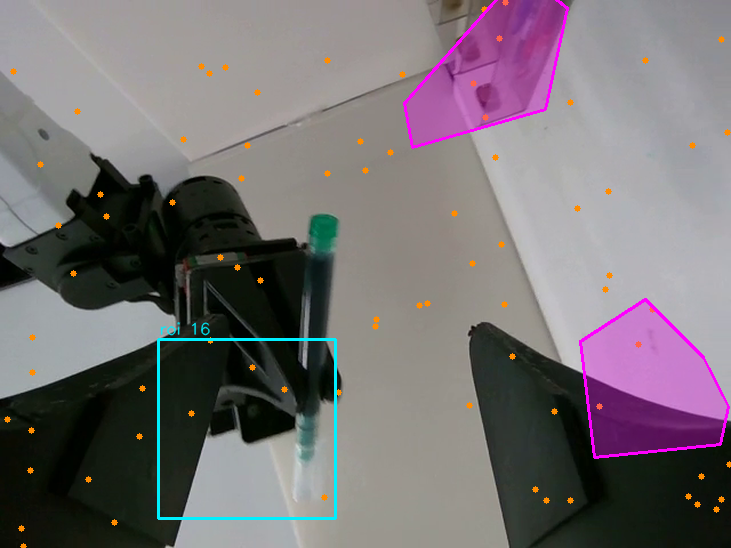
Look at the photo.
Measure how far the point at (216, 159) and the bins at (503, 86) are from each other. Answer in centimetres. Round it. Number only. 58
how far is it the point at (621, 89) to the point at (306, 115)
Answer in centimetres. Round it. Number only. 66
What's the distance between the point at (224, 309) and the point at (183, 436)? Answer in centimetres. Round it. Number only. 9
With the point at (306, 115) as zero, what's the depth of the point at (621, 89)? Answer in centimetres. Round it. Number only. -55
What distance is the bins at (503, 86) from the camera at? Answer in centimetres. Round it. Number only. 57
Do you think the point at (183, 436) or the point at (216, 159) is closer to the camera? point at (183, 436)
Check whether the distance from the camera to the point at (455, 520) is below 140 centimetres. Yes.
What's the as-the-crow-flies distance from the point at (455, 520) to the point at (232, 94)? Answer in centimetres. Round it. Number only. 80
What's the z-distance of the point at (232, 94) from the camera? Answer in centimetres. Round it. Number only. 79
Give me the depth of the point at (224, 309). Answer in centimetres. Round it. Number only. 20
